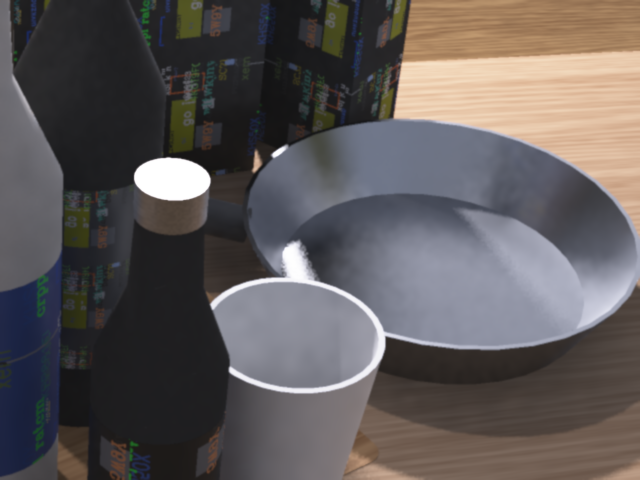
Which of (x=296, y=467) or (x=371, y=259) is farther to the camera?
(x=371, y=259)

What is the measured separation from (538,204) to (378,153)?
10.9 centimetres

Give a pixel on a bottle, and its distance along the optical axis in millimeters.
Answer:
[161,344], 701 millimeters

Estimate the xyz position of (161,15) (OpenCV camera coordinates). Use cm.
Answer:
(-9.6, -13.6, 102.1)

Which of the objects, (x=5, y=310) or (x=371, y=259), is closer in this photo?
(x=5, y=310)

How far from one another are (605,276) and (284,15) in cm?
26.5

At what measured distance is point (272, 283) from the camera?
2.762 feet

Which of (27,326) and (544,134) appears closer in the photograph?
(27,326)

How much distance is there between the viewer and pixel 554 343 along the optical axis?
3.057 feet

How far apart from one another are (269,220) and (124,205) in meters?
0.22

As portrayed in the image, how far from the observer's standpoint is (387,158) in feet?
3.62

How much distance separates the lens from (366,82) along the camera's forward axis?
1100 mm

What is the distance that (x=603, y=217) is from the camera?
3.451ft

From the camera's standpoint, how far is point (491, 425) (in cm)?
93.2

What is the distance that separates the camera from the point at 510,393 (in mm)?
957

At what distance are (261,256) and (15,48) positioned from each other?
7.57 inches

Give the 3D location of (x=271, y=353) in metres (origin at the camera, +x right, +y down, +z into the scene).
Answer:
(-0.025, 0.058, 0.861)

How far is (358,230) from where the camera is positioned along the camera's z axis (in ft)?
3.50
